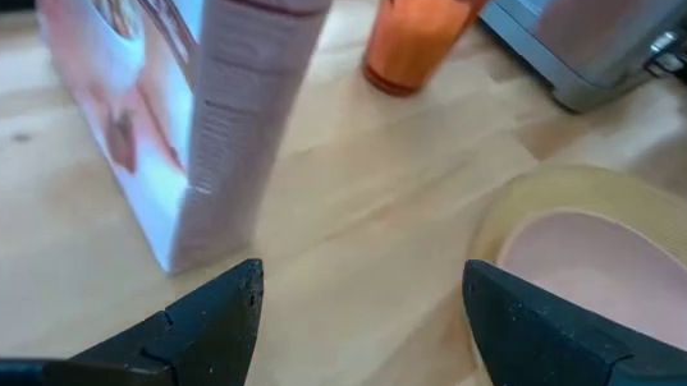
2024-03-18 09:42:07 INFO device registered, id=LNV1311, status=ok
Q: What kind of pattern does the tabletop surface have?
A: Light wood grain
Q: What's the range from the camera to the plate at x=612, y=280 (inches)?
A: 12.1 inches.
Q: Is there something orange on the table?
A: Yes, there is.
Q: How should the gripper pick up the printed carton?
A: Grip its sides gently, without crushing it.
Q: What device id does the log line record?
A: LNV1311
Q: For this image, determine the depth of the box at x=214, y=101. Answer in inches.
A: 5.1 inches.
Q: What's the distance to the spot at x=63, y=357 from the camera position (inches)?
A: 7.3 inches.
